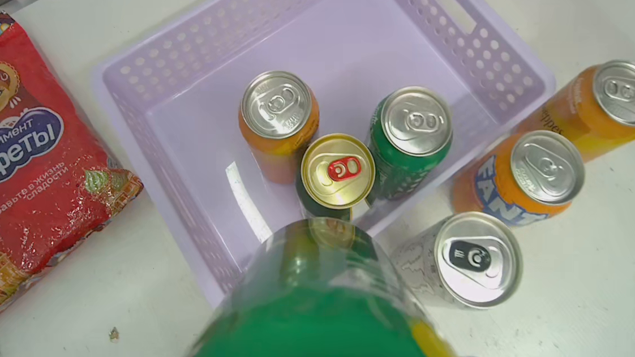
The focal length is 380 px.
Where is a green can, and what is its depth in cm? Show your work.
Pixel: (412, 119)
Opposite edges: (368, 144), (450, 144)
Apparent size = 450 - 368 = 82 px
Actual size ≈ 6.1 cm
Depth = focal length · actual size / apparent size = 380 · 6.1 / 82 = 28.3 cm
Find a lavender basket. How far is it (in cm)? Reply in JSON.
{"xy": [359, 12], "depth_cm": 46.1}
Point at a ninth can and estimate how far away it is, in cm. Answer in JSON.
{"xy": [521, 184], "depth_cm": 27.9}
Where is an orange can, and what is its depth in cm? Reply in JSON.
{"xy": [604, 109], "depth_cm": 29.6}
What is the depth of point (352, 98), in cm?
42.6
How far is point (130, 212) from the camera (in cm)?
38.7
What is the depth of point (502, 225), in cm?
24.0
